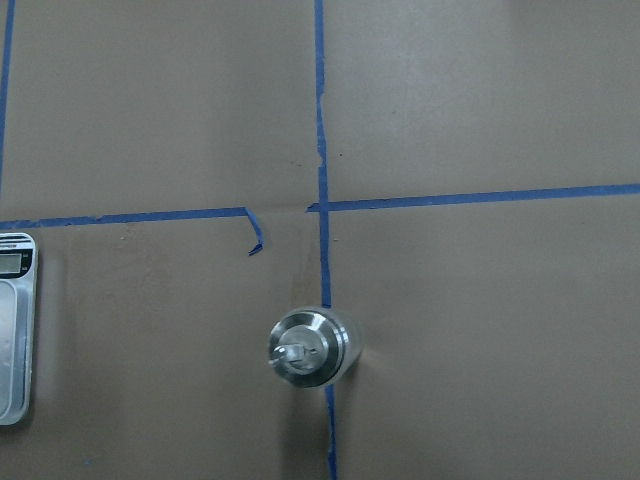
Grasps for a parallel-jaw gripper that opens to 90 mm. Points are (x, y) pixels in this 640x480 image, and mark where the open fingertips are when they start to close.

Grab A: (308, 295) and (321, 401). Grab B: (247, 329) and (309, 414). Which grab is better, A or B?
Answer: A

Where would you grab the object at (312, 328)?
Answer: [[281, 304], [340, 392]]

